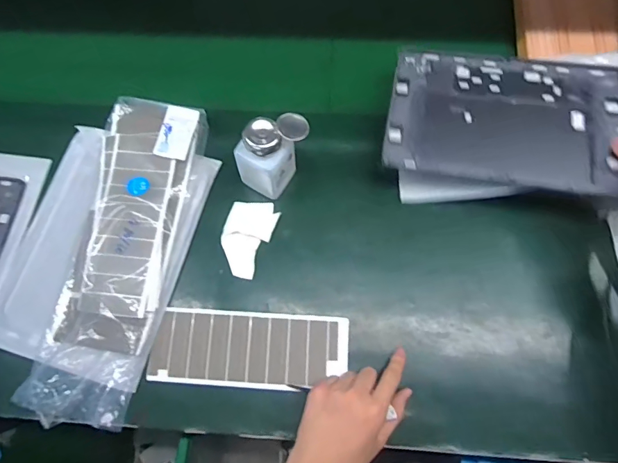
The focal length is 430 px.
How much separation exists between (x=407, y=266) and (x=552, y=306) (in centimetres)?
16.6

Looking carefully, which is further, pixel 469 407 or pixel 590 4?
pixel 590 4

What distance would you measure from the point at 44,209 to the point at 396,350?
1.484ft

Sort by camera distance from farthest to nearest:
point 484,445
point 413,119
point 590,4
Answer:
point 590,4
point 413,119
point 484,445

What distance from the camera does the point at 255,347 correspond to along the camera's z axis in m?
0.48

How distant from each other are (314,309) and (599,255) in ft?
1.09

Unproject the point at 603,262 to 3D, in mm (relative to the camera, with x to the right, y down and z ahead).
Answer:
(333, 35, 515)

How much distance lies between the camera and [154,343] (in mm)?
479

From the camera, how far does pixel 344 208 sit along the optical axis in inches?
20.77

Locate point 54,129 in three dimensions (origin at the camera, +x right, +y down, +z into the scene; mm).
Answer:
(-329, -132, 539)

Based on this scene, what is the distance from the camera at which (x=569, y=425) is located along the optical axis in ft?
1.56

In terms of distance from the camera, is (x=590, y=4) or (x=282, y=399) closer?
(x=282, y=399)

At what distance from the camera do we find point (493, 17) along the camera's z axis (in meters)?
0.71

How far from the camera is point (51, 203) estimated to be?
51.9 centimetres

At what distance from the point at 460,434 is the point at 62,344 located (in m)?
0.44

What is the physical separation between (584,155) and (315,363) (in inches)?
14.57

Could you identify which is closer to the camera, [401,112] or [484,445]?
[484,445]

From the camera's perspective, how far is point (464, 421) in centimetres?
46.9

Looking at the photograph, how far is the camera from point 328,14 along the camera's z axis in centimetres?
84.4

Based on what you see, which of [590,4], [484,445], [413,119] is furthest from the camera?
[590,4]

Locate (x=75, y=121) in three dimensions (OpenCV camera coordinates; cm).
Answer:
(-30.2, -14.2, 54.1)

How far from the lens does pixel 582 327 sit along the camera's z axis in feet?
1.66

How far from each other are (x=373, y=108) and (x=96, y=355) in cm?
46.5
